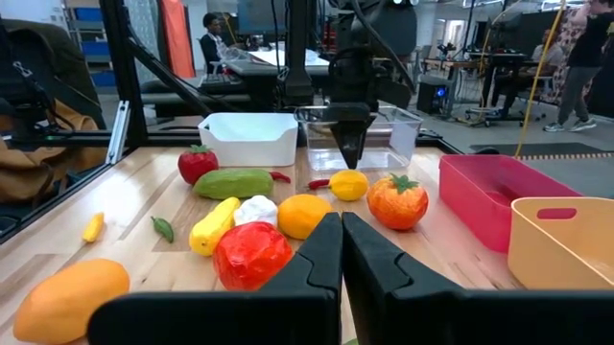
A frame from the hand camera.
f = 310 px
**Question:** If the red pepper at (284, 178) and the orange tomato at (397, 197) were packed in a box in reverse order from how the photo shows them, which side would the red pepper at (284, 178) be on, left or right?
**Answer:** right

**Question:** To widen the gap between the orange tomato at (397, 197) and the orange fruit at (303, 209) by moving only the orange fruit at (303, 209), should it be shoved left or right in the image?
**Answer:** left

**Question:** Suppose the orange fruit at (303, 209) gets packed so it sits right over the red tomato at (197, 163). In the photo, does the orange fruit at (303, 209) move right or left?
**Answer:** left

